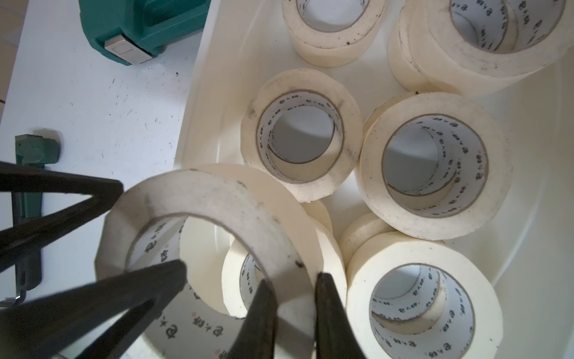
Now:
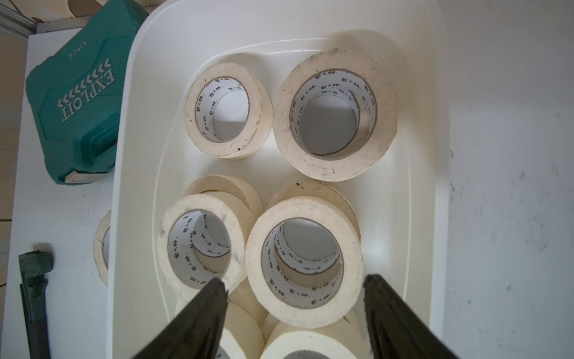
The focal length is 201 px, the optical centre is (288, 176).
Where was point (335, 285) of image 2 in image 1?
[463, 200]
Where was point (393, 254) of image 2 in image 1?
hidden
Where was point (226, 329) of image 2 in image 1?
[321, 232]
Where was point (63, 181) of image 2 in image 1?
[101, 46]
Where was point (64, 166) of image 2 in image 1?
[109, 24]
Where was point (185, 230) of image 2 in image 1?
[270, 122]
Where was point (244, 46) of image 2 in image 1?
out of view
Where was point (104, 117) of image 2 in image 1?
out of view
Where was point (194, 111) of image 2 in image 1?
out of view
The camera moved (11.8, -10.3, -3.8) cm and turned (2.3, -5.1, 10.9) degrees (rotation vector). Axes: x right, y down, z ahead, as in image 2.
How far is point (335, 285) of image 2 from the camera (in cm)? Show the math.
Match in image 1: (463, 200)
Lens distortion: small, but non-square pixels can throw off triangulation
Depth: about 19.5 cm
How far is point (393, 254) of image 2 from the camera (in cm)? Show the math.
Match in image 1: hidden, so can't triangulate
Depth: about 23.4 cm
